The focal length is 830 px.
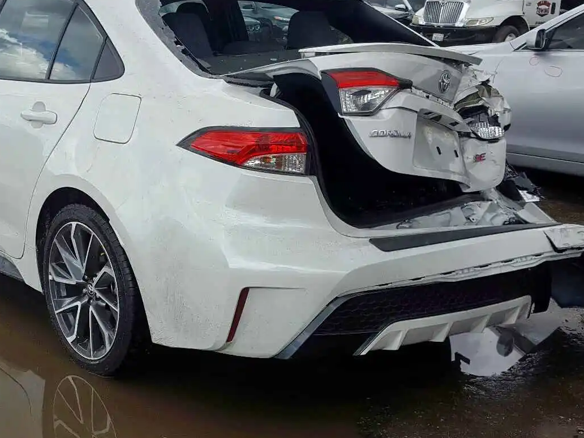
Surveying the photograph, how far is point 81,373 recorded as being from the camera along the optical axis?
3.58m

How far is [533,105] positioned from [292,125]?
13.9ft

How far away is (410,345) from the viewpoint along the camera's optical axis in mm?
3732

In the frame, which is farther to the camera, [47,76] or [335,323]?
[47,76]

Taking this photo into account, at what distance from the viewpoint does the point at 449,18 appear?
58.7 feet

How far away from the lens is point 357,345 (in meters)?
2.98

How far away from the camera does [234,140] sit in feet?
9.52

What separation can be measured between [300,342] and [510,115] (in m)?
1.53

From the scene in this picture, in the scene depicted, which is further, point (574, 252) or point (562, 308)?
point (562, 308)

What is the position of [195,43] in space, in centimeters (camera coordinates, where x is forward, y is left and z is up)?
(355, 41, 75)

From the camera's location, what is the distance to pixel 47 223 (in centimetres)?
363

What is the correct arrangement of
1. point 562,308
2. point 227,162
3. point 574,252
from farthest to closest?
point 562,308 > point 574,252 > point 227,162

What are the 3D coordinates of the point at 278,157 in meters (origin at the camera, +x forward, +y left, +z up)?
(2.90, 0.05, 0.21)

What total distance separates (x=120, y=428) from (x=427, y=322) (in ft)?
4.01

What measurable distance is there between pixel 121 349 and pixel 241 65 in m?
1.32

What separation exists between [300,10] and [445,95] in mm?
1214

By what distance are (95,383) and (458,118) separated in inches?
72.9

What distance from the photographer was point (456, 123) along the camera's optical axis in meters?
3.34

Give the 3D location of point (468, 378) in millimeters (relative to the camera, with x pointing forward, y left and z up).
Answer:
(3651, -762, -693)

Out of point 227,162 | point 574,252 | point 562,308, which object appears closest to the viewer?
point 227,162

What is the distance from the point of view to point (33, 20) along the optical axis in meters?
3.87

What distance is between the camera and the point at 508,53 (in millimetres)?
7004
